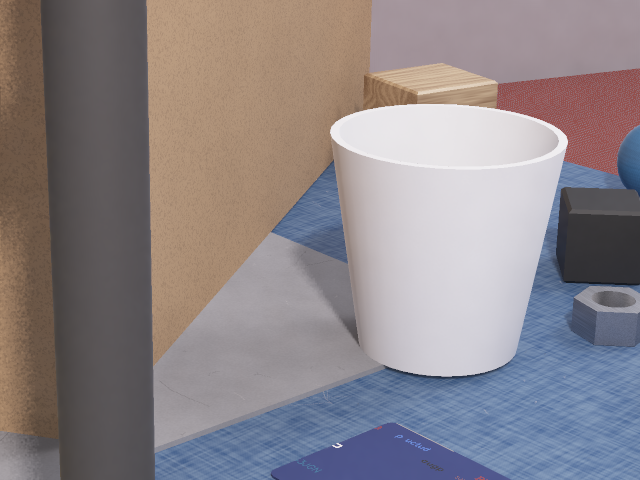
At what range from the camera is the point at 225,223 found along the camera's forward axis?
593mm

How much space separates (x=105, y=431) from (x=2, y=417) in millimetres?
154

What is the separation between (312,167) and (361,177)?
22.1cm

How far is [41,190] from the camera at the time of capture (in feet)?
1.467

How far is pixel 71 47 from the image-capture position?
0.304m

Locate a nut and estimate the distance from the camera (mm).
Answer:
(607, 316), 553 mm

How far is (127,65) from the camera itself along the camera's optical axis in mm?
308

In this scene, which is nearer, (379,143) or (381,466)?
(381,466)

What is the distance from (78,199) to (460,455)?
19.8 cm

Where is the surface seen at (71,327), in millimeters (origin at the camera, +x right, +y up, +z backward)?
(-54, -19, -326)

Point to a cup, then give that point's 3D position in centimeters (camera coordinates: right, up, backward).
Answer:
[444,230], at (4.1, 0.3, -49.7)

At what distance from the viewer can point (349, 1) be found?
0.763m

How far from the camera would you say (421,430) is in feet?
1.606

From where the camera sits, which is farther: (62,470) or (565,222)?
(565,222)

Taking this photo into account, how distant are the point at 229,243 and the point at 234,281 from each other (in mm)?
16

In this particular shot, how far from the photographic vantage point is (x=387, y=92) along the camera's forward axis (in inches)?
29.36

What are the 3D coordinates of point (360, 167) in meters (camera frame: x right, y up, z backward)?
(0.013, 0.024, -0.502)

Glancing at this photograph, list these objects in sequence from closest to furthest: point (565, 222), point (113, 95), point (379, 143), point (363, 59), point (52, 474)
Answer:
point (113, 95), point (52, 474), point (379, 143), point (565, 222), point (363, 59)

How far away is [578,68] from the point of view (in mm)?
4620
